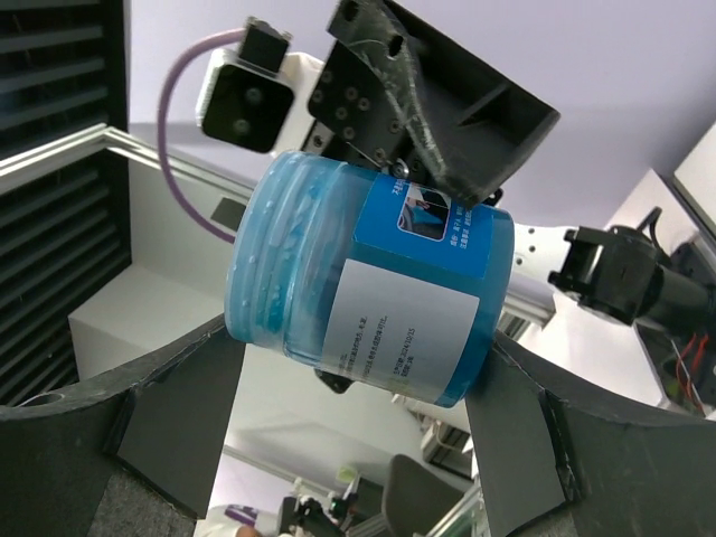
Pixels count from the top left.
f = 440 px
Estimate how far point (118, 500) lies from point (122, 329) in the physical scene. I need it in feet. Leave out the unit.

10.2

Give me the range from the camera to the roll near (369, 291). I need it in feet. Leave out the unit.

0.4

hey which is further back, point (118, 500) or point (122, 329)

point (122, 329)

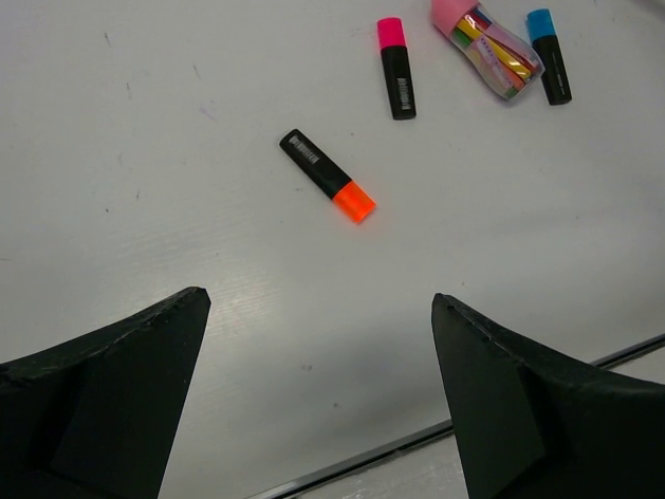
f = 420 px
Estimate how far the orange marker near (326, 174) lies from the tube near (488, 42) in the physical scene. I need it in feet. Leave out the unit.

0.7

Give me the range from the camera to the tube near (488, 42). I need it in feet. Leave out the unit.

1.3

